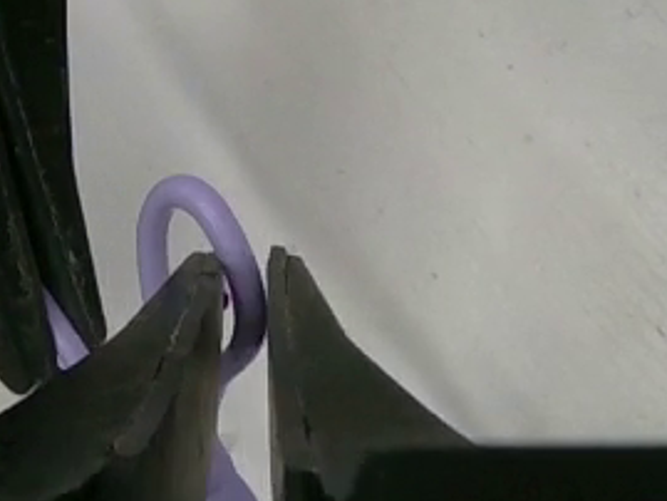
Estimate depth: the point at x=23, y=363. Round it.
Around 18 centimeters.
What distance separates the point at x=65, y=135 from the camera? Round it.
Looks like 17 centimeters.
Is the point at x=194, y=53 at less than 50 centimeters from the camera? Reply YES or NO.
YES
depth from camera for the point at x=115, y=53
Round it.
About 34 centimeters from the camera.
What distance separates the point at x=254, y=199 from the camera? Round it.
Close to 32 centimeters.
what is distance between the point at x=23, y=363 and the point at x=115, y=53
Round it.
Roughly 19 centimeters in a straight line.
